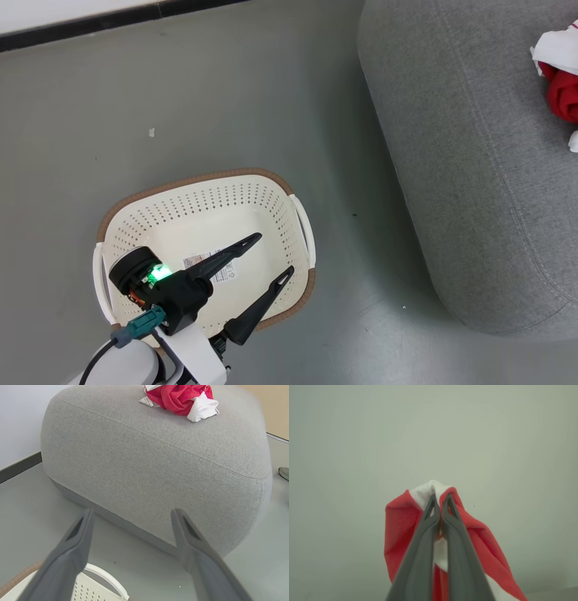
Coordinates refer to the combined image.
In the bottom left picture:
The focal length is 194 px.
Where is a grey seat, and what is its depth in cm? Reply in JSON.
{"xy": [156, 452], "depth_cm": 36.3}
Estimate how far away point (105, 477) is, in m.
0.424
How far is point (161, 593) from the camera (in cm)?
45.6
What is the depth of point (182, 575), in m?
0.500
